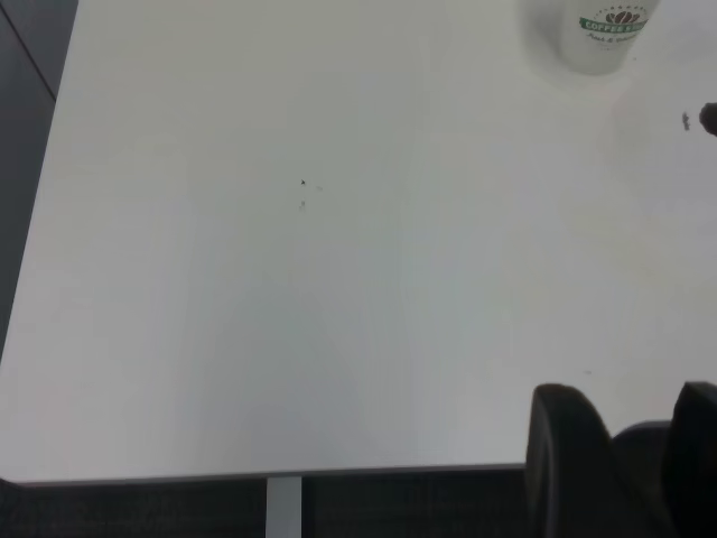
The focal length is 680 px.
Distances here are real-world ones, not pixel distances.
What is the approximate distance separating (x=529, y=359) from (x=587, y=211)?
13.9 centimetres

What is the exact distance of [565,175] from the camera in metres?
0.569

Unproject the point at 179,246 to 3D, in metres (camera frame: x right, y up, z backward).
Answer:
(-0.148, 0.025, -0.545)

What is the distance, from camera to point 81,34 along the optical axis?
2.141ft

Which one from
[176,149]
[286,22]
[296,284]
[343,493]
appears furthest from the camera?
[343,493]

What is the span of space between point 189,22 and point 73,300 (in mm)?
296

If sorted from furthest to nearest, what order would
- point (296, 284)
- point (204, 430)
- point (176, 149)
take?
point (176, 149), point (296, 284), point (204, 430)

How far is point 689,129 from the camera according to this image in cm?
58.6

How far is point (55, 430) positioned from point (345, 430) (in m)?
0.201

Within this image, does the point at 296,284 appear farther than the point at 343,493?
No

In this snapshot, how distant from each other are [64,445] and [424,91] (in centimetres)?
40.6

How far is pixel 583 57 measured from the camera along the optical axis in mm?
598

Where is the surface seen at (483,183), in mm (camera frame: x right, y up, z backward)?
(97, 78, -567)

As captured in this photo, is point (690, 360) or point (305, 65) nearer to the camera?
point (690, 360)

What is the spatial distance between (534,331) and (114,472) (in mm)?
310

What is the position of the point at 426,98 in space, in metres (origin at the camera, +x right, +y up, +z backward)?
(0.053, 0.159, -0.609)

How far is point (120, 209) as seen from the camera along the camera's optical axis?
56.2 centimetres

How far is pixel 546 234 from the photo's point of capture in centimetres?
54.3

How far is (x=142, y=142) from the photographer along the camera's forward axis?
59.2 cm

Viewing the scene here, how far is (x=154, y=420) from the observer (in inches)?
18.97

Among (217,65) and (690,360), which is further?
(217,65)

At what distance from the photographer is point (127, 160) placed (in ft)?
1.915

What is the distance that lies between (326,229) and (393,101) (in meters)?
0.143
